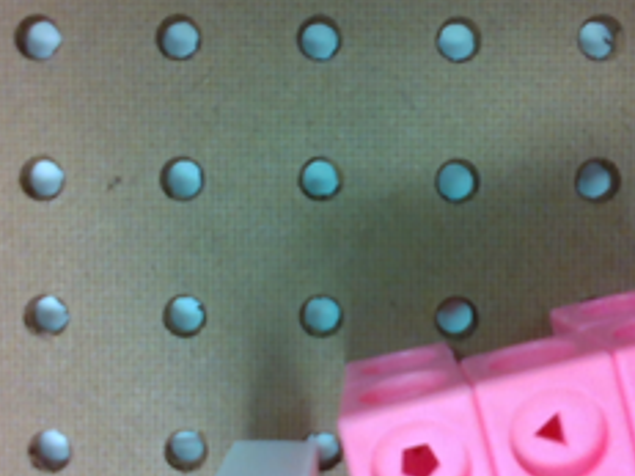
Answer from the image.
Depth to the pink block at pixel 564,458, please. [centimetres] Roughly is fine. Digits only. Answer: 12
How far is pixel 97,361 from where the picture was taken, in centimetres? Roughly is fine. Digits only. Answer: 16
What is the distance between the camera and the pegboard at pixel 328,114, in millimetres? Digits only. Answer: 154
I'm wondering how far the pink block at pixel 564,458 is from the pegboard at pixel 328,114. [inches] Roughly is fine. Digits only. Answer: 3
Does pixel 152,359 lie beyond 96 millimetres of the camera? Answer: yes
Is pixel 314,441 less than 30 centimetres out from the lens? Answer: yes
